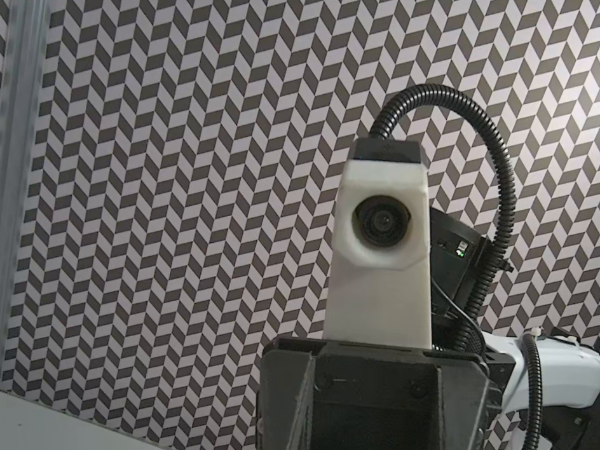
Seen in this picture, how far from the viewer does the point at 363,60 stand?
68.8 cm

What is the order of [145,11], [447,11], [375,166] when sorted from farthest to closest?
[145,11] > [447,11] > [375,166]

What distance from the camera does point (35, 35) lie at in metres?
0.74

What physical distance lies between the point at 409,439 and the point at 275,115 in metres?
0.61

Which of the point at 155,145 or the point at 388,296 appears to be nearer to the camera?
the point at 388,296

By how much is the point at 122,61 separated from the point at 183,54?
0.09 metres

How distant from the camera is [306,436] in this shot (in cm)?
14.7

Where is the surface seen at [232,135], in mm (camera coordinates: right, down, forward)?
(-94, -119, 726)

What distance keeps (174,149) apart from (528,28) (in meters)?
0.56

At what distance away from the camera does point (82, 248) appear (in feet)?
2.54

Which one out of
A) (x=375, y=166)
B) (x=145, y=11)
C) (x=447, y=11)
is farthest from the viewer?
(x=145, y=11)

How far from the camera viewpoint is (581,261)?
64.7 cm

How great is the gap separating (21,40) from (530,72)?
0.73 meters

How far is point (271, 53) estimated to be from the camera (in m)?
0.71

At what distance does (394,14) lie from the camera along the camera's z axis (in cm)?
67.8

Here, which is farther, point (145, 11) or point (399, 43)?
point (145, 11)

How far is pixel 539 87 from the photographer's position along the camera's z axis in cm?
64.9

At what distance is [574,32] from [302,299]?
1.843ft

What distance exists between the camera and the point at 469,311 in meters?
0.22

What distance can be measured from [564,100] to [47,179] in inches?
31.99

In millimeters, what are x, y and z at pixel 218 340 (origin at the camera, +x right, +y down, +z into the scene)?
(-136, 196, 754)

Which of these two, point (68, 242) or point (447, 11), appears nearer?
point (447, 11)

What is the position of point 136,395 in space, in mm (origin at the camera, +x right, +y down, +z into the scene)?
(-290, 295, 781)
